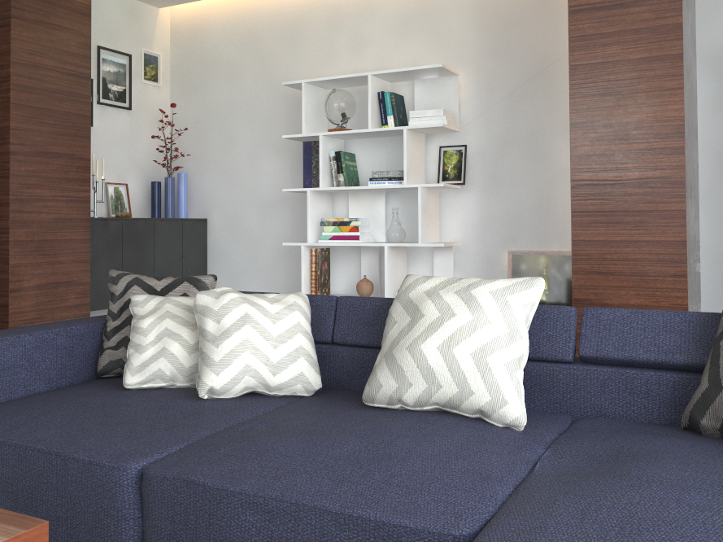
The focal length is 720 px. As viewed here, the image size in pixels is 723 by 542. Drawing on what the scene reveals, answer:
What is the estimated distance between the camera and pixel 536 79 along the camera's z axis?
13.9ft

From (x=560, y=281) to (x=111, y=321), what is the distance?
2.62 meters

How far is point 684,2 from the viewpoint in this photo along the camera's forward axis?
2901 mm

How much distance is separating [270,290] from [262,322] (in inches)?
114

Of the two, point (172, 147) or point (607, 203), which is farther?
point (172, 147)

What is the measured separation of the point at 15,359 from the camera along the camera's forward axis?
94.5 inches

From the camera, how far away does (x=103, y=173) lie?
4724 millimetres

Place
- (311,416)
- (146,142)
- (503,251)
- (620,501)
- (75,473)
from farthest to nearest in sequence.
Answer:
1. (146,142)
2. (503,251)
3. (311,416)
4. (75,473)
5. (620,501)

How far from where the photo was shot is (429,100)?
4545 millimetres

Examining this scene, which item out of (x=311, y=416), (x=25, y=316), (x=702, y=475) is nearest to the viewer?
(x=702, y=475)

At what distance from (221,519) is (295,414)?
530 millimetres

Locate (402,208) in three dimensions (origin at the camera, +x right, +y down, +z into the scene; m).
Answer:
(0.27, -0.41, 4.71)

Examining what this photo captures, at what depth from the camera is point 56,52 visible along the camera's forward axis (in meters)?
4.14

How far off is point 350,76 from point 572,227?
6.61ft

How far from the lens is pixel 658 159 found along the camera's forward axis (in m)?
2.89

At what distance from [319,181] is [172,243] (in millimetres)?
1201

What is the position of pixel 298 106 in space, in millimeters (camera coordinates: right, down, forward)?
(-453, -1173, 5045)

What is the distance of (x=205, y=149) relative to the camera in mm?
5457

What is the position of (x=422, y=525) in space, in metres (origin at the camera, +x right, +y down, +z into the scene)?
(0.12, 0.48, 1.40)

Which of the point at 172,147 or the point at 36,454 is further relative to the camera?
the point at 172,147

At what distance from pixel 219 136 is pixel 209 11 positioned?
0.97m

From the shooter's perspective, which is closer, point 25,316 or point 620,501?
point 620,501

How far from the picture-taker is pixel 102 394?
2.32 m
